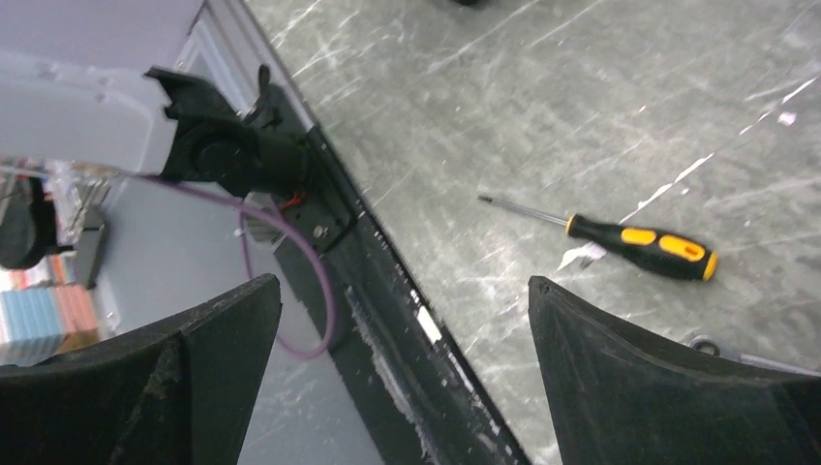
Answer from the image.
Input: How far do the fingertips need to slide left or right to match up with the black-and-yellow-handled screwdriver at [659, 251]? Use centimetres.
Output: Right: 14.5 centimeters.
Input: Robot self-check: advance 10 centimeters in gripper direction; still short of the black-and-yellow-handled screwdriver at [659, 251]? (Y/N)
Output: N.
